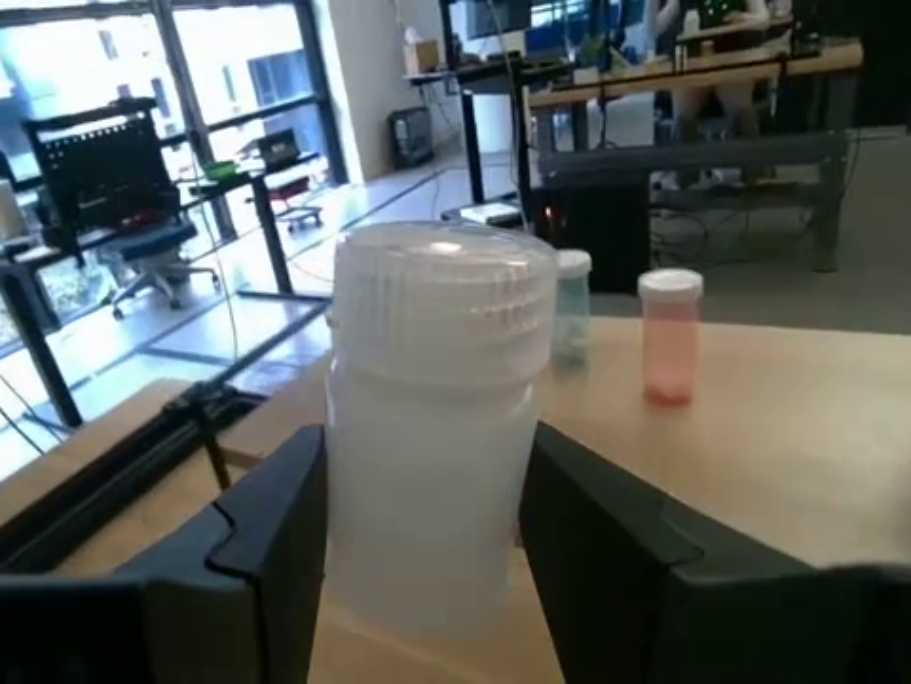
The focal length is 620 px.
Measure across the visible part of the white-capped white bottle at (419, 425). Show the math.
Actual span ≈ 3.1 cm
Edges: (327, 417), (533, 436)
Span in the image = √((533 - 327)² + (436 - 417)²) = 207 px
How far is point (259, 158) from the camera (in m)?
2.971
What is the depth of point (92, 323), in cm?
376.2
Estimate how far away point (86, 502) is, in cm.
56.6
